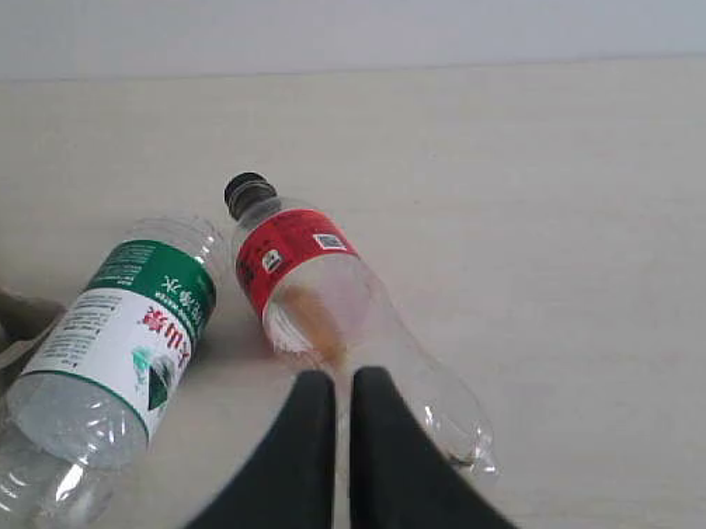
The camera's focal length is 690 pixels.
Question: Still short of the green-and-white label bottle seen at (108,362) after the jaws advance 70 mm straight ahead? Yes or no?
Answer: Yes.

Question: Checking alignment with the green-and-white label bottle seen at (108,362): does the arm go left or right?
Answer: Left.

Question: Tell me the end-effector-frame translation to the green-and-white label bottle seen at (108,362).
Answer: Left 99 mm, then down 84 mm, then forward 160 mm.

